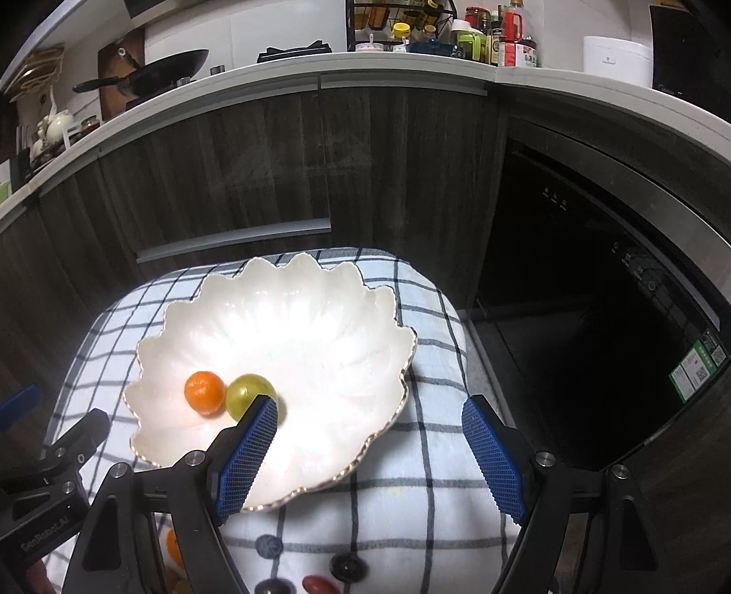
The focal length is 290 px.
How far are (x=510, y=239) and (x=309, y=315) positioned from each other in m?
0.500

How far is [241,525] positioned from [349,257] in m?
0.380

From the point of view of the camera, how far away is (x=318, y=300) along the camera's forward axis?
0.339m

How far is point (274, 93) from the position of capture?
475 mm

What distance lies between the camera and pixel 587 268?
0.365 m

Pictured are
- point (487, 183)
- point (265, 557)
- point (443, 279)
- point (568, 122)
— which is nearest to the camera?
point (265, 557)

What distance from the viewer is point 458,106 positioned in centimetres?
52.1

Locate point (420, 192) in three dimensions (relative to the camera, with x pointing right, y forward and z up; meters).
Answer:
(0.129, 0.658, 0.249)

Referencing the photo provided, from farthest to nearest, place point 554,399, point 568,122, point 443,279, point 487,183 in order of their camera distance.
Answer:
point 443,279
point 487,183
point 554,399
point 568,122

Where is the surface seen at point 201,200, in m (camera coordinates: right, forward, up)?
(-0.392, 0.604, 0.237)

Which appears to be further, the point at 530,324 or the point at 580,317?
the point at 530,324

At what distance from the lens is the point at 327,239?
2.362ft

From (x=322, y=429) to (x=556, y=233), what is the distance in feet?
1.588

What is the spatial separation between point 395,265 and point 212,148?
485 millimetres

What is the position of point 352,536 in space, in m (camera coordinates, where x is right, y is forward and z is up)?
(-0.011, 0.170, -0.182)

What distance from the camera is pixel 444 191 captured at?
660 millimetres

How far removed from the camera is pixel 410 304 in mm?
364

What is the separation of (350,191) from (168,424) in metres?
0.580

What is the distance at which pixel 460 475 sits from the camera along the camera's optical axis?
0.658ft

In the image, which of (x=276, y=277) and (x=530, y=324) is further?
(x=530, y=324)

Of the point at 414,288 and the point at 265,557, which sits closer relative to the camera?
the point at 265,557

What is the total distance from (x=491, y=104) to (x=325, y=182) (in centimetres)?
42.4

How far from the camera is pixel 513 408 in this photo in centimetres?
63.0
